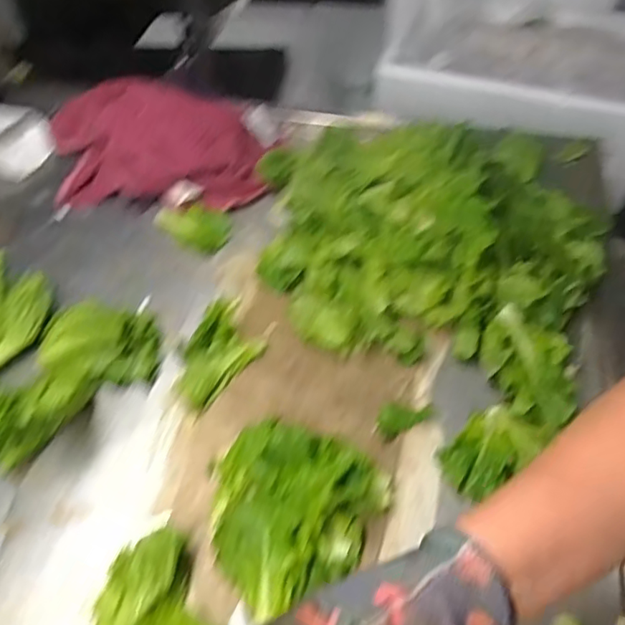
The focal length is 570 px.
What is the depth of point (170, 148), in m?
0.656
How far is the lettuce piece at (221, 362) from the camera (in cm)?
54.7
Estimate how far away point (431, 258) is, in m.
0.551
